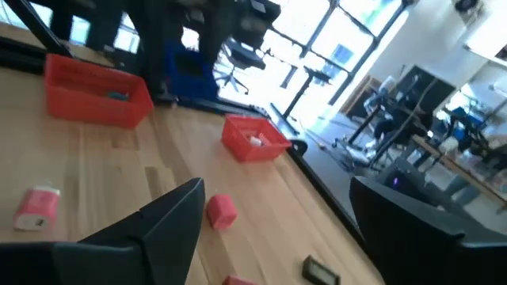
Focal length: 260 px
Measured in the wrist cam image, the pink cube charger located at (36, 214)'s vertical distance from the end effector's aim line is 4 inches down.
In the gripper's camera frame, the direction toward the red block located at (223, 212) is down.
Measured left/right from the fingertips, the pink cube charger located at (36, 214) sits 9 inches to the left.
The photo places the pink cube charger located at (36, 214) at a depth of 10 inches.
